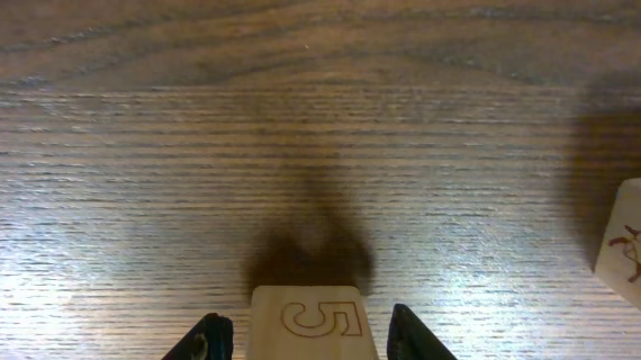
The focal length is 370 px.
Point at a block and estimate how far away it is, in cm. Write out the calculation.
Pixel: (312, 356)
Edge pixels: (249, 345), (373, 345)
Size in pixels = 373 - 249 = 124 px
True size ~ 2.8 cm
Depth = focal length * true size / size in pixels = 370 * 2.8 / 124 = 8.4 cm
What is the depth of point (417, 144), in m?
0.088
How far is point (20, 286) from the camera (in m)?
0.103
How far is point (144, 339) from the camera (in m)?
0.111
